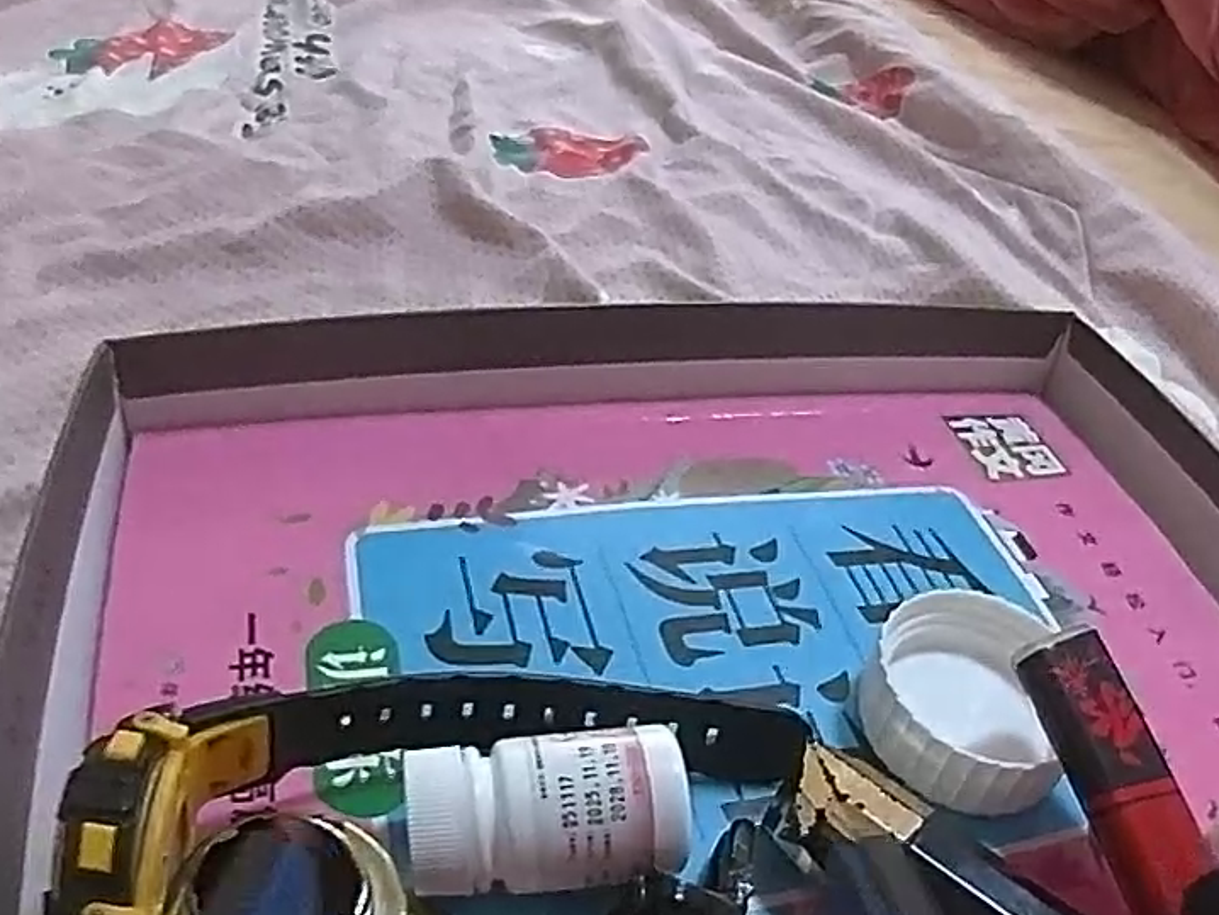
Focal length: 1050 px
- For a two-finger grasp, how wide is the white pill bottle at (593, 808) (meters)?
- Around 0.025 meters.
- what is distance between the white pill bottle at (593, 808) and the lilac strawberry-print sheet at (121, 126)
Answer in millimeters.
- Around 428 millimeters.
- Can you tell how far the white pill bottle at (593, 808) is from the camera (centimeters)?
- Around 16.6 centimeters.
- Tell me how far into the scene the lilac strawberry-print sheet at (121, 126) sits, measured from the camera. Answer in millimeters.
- Around 431 millimeters.
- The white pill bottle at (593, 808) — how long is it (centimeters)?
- Around 4.6 centimeters.
